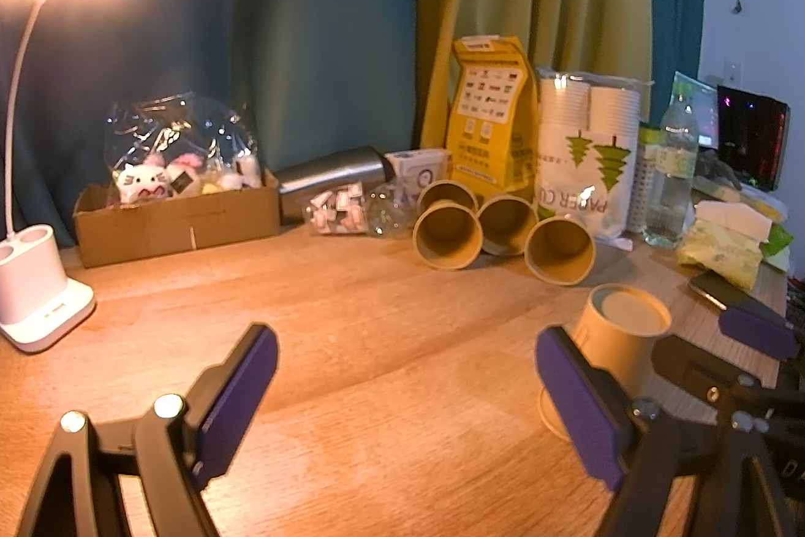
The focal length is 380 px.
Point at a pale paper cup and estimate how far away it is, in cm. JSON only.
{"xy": [438, 191], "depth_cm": 46.4}
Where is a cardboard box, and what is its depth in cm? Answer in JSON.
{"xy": [146, 230], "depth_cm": 34.8}
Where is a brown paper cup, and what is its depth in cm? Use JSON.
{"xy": [561, 249], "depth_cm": 38.7}
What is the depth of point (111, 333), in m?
0.24
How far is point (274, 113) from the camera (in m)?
0.47
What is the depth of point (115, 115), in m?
0.35
